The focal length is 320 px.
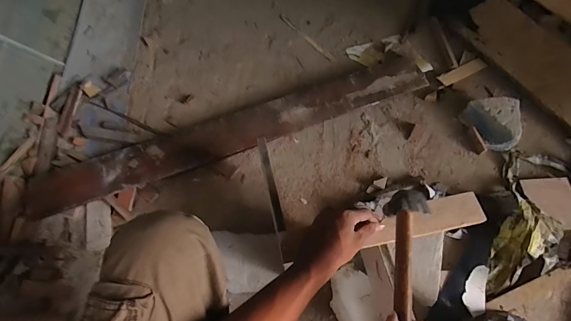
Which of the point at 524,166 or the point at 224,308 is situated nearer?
the point at 224,308

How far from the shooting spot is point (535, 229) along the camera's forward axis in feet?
2.206

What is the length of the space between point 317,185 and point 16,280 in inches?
28.36

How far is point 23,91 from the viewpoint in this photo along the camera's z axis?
36.87 inches

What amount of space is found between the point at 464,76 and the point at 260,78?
606 millimetres

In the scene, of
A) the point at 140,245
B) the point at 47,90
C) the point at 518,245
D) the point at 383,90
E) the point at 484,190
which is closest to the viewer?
the point at 140,245

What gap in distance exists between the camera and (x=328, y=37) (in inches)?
41.40

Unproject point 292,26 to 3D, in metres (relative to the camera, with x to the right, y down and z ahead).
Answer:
(0.023, -0.456, 1.085)

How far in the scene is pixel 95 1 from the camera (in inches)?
46.36

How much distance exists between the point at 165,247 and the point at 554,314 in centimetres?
78.3

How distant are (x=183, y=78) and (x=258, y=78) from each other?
236mm

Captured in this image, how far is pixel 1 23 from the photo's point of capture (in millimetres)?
920

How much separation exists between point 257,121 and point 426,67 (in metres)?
0.534

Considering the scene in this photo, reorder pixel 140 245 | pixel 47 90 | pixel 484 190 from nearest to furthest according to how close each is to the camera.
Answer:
pixel 140 245 → pixel 484 190 → pixel 47 90

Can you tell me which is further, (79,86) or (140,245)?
(79,86)

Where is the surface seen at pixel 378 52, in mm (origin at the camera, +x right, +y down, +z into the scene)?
(294, -341, 1005)

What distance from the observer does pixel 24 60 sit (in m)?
0.945

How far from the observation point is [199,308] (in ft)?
1.121

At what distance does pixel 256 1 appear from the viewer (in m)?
1.160

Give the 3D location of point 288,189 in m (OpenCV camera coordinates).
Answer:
(0.008, 0.074, 0.805)

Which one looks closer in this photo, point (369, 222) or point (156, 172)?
point (369, 222)

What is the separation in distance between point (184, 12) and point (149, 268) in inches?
42.30

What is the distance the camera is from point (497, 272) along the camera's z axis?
26.96 inches
